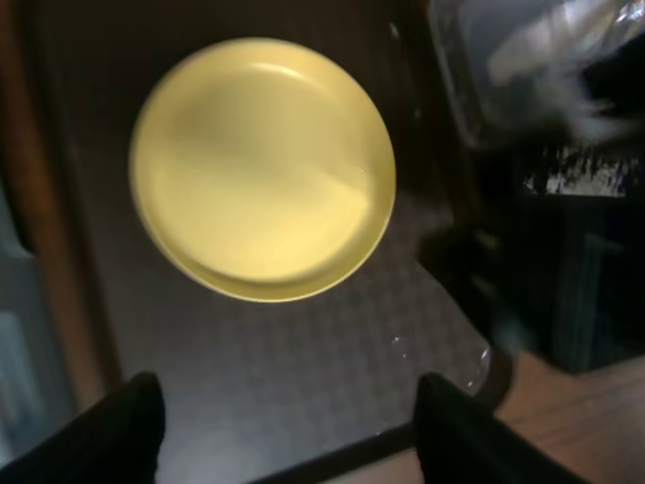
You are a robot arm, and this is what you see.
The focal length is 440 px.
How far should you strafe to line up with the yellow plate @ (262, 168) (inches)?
0.6 inches left

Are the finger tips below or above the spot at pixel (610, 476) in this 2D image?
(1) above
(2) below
1

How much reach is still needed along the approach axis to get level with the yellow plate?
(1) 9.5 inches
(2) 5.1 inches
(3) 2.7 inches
1

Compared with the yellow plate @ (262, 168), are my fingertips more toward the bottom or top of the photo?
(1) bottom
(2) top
1

